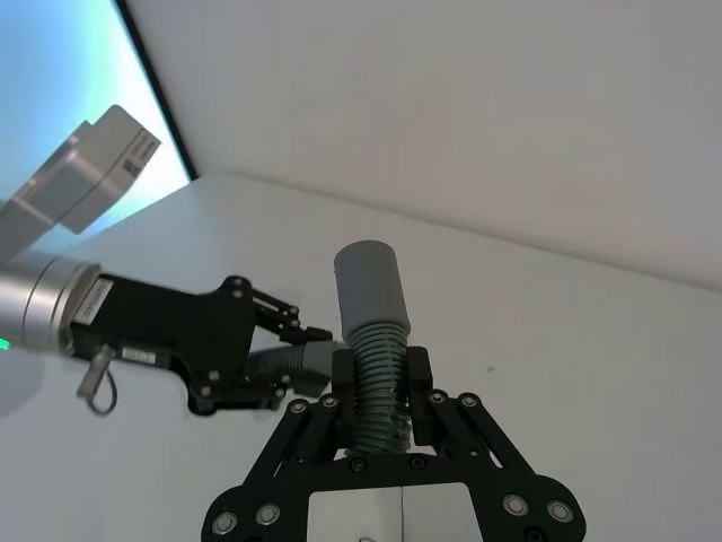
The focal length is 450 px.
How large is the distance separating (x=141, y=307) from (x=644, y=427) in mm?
344

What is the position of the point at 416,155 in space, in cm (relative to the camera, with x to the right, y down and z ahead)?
(6.8, -14.8, 56.6)

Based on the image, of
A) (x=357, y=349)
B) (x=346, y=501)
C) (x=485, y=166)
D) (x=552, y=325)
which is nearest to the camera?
(x=346, y=501)

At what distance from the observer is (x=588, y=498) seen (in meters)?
0.284

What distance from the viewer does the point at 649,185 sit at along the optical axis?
431 mm

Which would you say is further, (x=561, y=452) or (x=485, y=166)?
(x=485, y=166)

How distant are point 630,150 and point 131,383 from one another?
528mm

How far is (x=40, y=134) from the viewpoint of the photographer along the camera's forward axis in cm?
72.6

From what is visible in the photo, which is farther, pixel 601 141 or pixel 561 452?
pixel 601 141

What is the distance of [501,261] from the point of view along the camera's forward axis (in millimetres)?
495

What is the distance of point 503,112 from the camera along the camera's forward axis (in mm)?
461

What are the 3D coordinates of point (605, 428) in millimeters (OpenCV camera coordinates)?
(176, 115, 320)

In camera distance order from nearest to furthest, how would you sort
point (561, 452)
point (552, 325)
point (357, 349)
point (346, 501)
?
point (346, 501) < point (357, 349) < point (561, 452) < point (552, 325)

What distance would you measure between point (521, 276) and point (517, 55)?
0.217 meters

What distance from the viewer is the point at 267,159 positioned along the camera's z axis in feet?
2.444

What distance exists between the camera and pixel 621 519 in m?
0.270

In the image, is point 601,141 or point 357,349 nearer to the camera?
point 357,349

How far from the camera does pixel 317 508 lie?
104 millimetres

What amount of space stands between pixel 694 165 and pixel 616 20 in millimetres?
149

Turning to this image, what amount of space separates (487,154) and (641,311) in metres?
0.229

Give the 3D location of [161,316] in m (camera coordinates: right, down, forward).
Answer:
(-0.111, 0.025, 0.243)

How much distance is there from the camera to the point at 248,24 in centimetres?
56.5

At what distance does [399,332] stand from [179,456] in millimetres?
281
